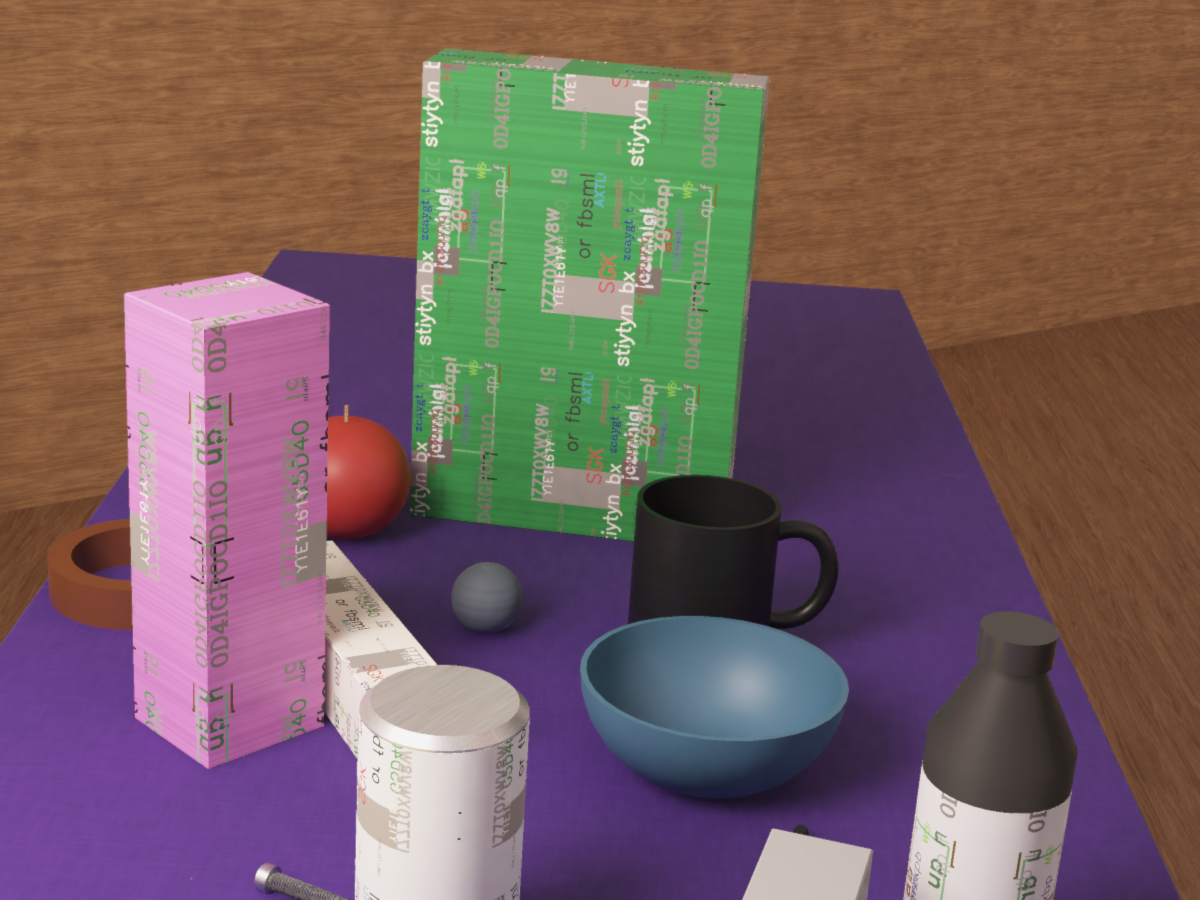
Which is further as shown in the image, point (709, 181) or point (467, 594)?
point (709, 181)

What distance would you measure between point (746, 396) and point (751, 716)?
544 millimetres

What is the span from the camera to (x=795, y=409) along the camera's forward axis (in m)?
1.47

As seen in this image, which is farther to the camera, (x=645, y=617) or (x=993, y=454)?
(x=993, y=454)

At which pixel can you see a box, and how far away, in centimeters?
[578,285], 115.5 centimeters

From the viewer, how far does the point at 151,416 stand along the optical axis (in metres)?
0.89

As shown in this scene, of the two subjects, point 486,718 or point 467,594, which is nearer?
point 486,718

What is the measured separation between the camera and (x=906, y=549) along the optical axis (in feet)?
4.01

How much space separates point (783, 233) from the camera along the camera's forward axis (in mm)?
4176

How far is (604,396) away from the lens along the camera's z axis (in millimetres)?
1177

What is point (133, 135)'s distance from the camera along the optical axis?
127.43 inches

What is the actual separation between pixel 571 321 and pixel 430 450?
0.13 meters

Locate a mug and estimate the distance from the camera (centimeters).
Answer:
(718, 556), 100.0 centimeters

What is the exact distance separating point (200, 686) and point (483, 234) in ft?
1.20

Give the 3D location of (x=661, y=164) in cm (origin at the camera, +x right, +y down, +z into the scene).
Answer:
(3.6, -16.7, 112.3)

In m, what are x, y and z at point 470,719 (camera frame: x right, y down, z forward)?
(-0.049, 0.102, 0.727)

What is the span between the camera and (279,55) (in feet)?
10.97

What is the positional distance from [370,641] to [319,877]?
0.15m

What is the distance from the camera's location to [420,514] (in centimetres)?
122.3
